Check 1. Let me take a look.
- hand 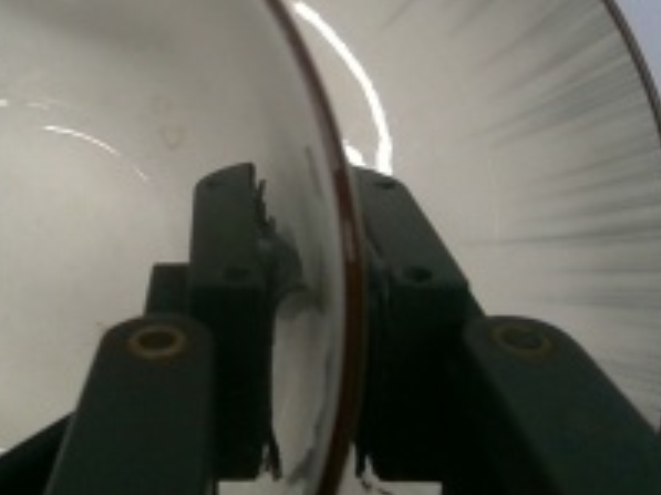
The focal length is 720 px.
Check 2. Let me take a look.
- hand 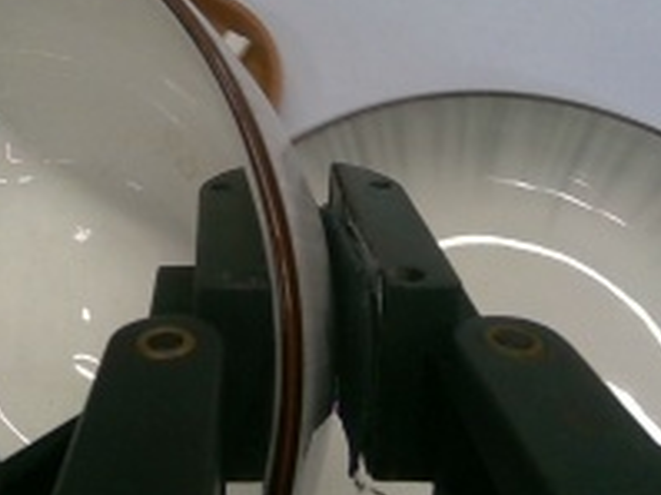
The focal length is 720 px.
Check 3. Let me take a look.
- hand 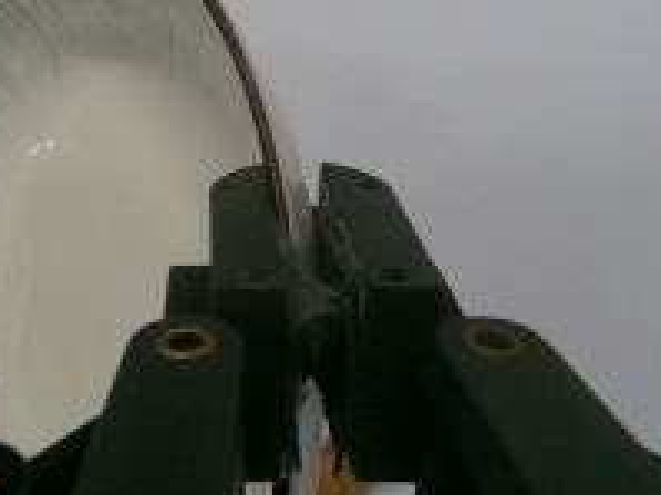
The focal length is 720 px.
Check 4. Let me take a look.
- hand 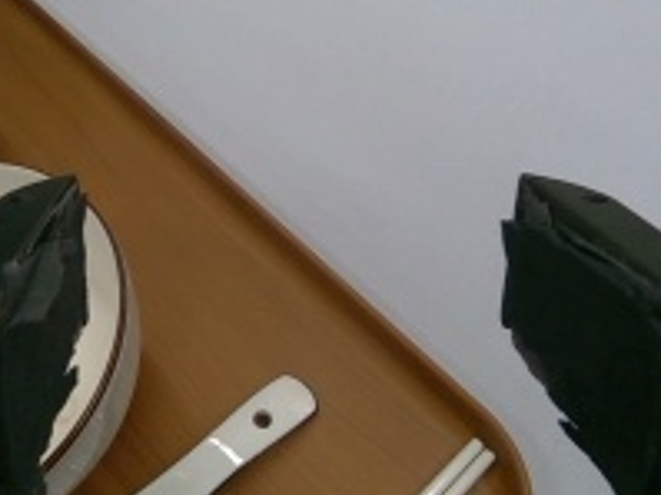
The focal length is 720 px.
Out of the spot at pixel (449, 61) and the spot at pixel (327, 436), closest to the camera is the spot at pixel (327, 436).
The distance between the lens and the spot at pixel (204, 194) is 29.3 centimetres.
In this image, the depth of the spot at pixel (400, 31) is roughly 34.1 centimetres.
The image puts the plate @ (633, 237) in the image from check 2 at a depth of 20.4 centimetres.
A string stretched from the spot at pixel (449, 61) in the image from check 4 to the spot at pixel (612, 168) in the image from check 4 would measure 8.3 centimetres.
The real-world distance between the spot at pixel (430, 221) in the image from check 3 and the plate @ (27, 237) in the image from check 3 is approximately 17.1 centimetres.
